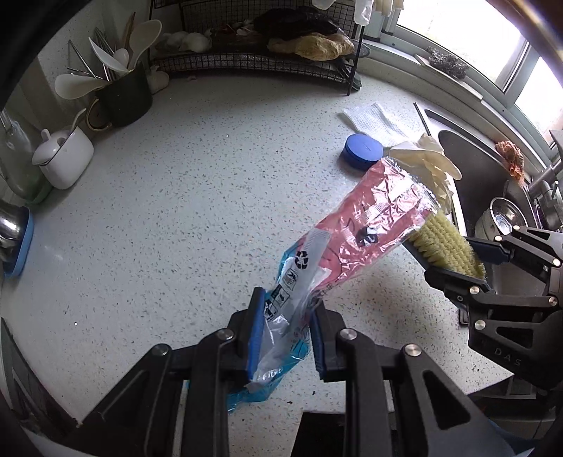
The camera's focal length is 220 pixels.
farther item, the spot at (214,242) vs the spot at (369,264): The spot at (214,242)
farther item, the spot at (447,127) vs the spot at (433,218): The spot at (447,127)
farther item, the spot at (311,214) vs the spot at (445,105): The spot at (445,105)
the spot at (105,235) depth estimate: 17.4 cm
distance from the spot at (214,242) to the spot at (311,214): 9.0 cm
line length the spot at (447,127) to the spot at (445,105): 9.7 cm
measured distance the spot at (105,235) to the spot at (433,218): 31.0 cm
